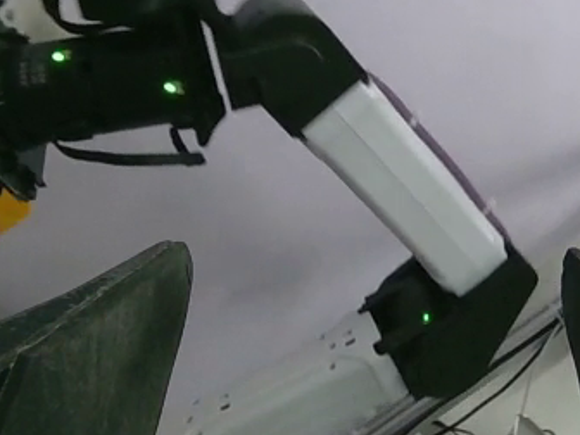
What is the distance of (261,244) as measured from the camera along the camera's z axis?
2.640 ft

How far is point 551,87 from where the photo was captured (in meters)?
0.796

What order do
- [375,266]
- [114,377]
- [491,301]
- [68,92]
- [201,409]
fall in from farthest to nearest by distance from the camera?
[375,266]
[201,409]
[491,301]
[68,92]
[114,377]

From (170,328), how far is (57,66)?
26.3 cm

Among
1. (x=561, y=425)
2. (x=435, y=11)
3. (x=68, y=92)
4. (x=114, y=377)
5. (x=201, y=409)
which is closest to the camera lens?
(x=114, y=377)

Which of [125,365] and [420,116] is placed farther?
[420,116]

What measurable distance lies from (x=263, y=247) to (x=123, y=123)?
0.433 m

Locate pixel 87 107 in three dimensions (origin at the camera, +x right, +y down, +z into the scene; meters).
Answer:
(-0.108, -0.059, 0.377)

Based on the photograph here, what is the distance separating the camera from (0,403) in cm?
8.6

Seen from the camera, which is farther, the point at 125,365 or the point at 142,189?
the point at 142,189

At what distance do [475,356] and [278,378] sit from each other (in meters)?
0.146

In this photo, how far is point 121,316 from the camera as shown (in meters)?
0.123

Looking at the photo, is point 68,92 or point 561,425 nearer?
point 68,92

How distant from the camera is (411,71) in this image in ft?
2.537

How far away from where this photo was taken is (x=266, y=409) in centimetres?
50.1

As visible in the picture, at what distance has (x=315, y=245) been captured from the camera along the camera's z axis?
0.809 meters

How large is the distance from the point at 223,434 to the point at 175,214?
33.7 cm

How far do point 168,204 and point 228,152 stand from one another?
0.090 meters

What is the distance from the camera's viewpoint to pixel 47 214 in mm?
783

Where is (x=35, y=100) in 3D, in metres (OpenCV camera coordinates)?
(-0.134, -0.063, 0.376)

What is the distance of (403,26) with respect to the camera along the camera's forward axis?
75.5cm

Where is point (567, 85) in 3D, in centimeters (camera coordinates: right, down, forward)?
(34.4, -16.4, 79.8)

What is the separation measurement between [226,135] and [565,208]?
44.5cm
